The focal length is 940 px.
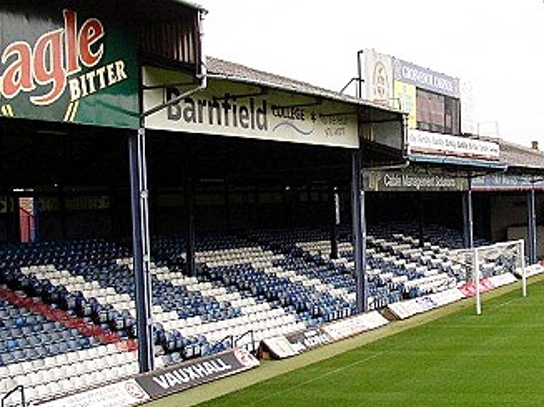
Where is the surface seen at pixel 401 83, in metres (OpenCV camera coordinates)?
(5.87, -5.41, 42.25)

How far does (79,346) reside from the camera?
2229 cm

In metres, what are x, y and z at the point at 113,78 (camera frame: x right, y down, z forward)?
(-3.25, -2.57, 19.68)

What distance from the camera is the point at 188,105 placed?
2198cm

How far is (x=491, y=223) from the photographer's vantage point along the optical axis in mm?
60152

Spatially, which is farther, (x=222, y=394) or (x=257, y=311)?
(x=257, y=311)

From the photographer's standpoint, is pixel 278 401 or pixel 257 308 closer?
pixel 278 401

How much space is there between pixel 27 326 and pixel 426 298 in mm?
18774

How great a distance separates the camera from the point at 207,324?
2687cm

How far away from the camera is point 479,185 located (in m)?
48.5

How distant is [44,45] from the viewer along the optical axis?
1786 centimetres

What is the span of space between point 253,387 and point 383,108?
11.1m

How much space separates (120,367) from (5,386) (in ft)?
11.7

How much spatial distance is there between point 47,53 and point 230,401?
25.7 ft

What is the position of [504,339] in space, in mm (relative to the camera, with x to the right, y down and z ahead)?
(6750, 3953, 26662)

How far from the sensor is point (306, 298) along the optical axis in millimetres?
32787

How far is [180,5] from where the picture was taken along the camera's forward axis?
63.5 ft

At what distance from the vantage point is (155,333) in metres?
24.5

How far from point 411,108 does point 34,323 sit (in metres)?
25.2

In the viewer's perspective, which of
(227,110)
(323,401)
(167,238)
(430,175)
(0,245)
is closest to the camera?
(323,401)

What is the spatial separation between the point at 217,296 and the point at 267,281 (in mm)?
3848

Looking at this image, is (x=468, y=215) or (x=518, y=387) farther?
(x=468, y=215)

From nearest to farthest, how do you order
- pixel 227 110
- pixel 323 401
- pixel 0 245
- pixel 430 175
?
pixel 323 401 < pixel 227 110 < pixel 0 245 < pixel 430 175
